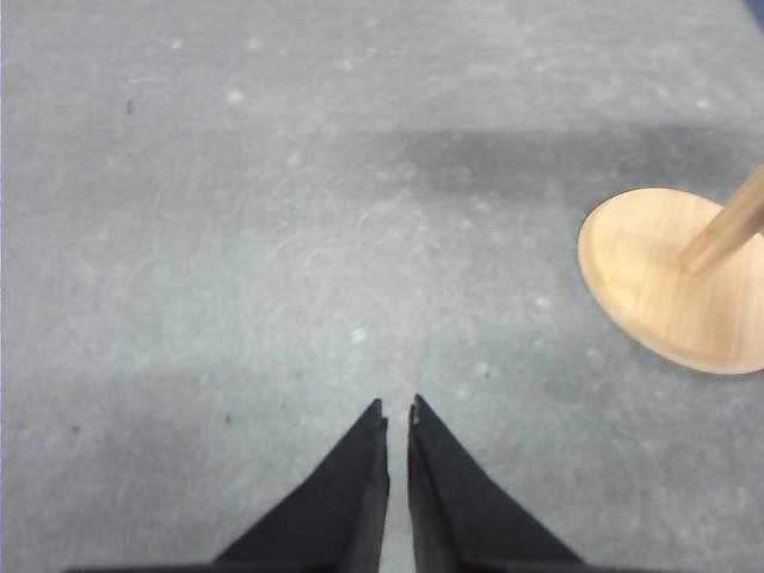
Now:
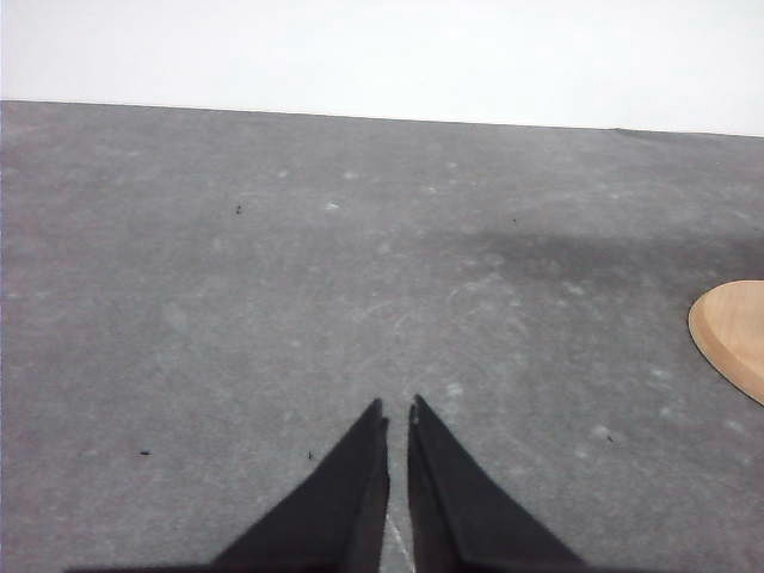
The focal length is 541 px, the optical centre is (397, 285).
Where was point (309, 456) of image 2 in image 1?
[227, 419]
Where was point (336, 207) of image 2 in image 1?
[240, 97]
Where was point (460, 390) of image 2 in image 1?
[364, 336]
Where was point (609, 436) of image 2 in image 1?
[487, 373]
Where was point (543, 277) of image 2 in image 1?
[453, 191]
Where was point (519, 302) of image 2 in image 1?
[426, 225]
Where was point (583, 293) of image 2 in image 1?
[488, 209]
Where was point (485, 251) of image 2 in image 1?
[398, 157]
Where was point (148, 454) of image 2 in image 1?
[79, 430]
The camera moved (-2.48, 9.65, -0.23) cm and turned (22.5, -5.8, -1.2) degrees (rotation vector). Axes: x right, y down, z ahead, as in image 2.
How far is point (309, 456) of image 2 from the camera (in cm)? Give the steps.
Same point in image 1: (227, 419)
Lens distortion: small
Corrected for the turn = (227, 419) rotated by (-22.5, 5.8, 1.2) degrees = (253, 671)
Parallax in y = 671 - 456 = 215 px
Pixels from centre = 671 - 285 = 386 px
Depth = (focal length · move down - pixels from centre · move ahead) / parallax = (541 · 9.65 - 386 · (-0.23)) / 215 = (5220.65 - (-88.78)) / 215 = 5309.43 / 215 = 24.7 cm
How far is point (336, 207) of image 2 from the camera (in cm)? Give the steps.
Same point in image 1: (240, 97)
Lens distortion: small
Corrected for the turn = (240, 97) rotated by (-22.5, 5.8, 1.2) degrees = (307, 316)
Parallax in y = 316 - 207 = 109 px
Pixels from centre = 316 - 285 = 31 px
Depth = (focal length · move down - pixels from centre · move ahead) / parallax = (541 · 9.65 - 31 · (-0.23)) / 109 = (5220.65 - (-7.13)) / 109 = 5227.78 / 109 = 48.0 cm
